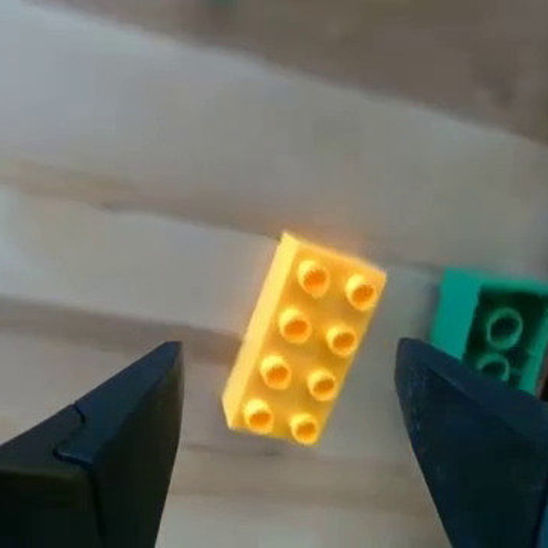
**If I tell the robot to shift its gripper leftward in the camera frame, will that help it reach the green block seen at (493, 326)?**
no

**If the gripper were lined up over the orange-yellow block seen at (303, 338) but meant to reach the green block seen at (493, 326), which way should it shift in the image, left or right?**
right

